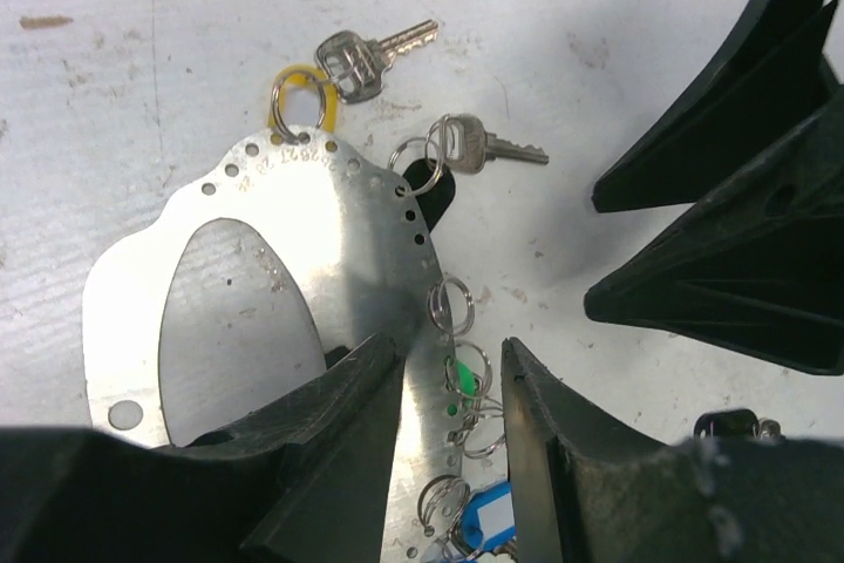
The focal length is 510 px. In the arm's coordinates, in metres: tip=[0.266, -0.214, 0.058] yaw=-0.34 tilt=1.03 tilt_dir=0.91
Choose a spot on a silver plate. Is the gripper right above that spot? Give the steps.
Silver plate: pixel (345, 233)
Spot straight below the gripper: (393, 340)
Error right in the image ≈ -0.020 m
Error up in the image ≈ 0.039 m
Image right, in the arm's axes = (cos(yaw), sin(yaw)) = (cos(-0.34), sin(-0.34)) = (0.943, -0.333)
Image up, in the arm's axes = (-sin(yaw), cos(yaw)) = (0.333, 0.943)
Move = error right · image right + error up · image up = -0.020 · (0.943, -0.333) + 0.039 · (0.333, 0.943) = (-0.006, 0.043) m
New position = tip + move = (0.266, -0.214) + (-0.006, 0.043) = (0.260, -0.171) m
Length of the move = √((-0.006)² + 0.043²) = 0.043 m
Lined up (within 0.02 m)? 0.043 ≥ 0.02, so no
